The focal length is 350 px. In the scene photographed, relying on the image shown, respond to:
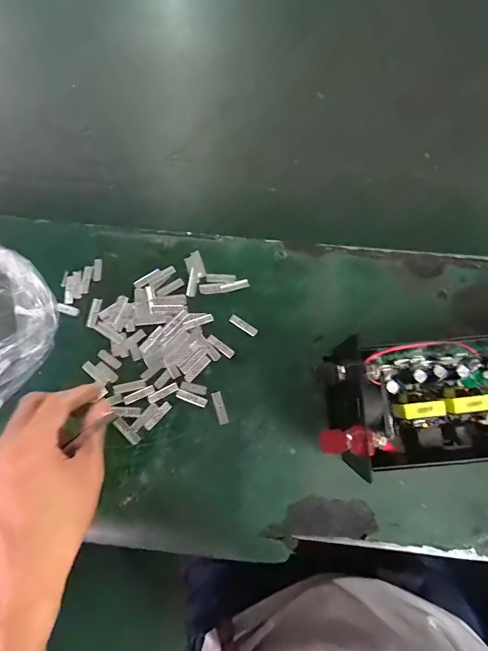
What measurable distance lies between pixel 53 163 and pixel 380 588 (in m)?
1.454

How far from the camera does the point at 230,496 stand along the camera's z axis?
0.311 metres

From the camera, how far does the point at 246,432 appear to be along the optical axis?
325 mm

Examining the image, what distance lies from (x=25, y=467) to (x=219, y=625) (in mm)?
311

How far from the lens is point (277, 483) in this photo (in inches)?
12.32

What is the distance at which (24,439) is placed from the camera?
225mm

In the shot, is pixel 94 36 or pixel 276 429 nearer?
pixel 276 429

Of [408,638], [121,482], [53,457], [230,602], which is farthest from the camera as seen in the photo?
[230,602]

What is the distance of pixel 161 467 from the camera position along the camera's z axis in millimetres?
320

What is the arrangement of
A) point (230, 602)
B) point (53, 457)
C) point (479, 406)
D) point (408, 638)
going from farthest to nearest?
1. point (230, 602)
2. point (408, 638)
3. point (479, 406)
4. point (53, 457)

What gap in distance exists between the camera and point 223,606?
0.393 metres

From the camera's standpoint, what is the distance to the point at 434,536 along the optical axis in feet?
0.987

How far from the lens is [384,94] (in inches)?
21.10

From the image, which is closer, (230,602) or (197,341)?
(197,341)

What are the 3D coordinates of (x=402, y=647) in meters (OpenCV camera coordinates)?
(0.154, 0.312, 0.337)

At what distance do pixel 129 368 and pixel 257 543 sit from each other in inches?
7.79

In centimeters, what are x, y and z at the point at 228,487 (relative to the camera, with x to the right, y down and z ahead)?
(-1.4, 14.5, 31.3)

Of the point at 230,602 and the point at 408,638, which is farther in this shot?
the point at 230,602

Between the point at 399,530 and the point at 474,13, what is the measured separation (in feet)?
1.531

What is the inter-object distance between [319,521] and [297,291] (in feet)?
0.699

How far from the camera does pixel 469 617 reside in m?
0.418

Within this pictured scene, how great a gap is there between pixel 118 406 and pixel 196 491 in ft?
0.352

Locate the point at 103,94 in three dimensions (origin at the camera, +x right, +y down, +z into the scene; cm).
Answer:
(-44.5, -73.1, 110.4)
